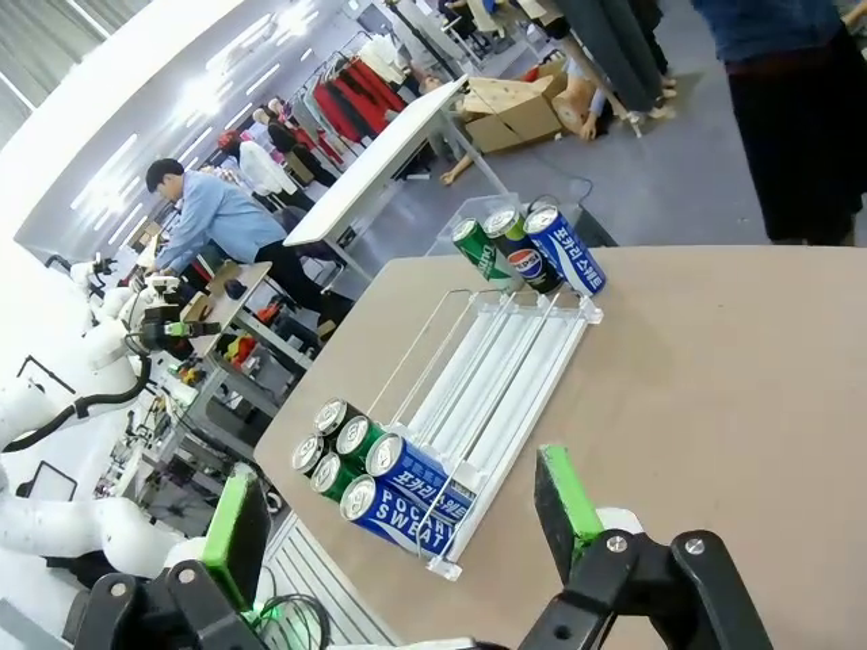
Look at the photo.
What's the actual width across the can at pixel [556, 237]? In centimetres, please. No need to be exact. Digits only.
5

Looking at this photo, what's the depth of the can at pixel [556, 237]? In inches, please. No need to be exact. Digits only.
24

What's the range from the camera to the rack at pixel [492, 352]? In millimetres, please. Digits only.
711

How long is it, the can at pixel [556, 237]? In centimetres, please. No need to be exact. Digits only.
14

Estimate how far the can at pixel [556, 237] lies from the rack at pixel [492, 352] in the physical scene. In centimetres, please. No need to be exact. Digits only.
20

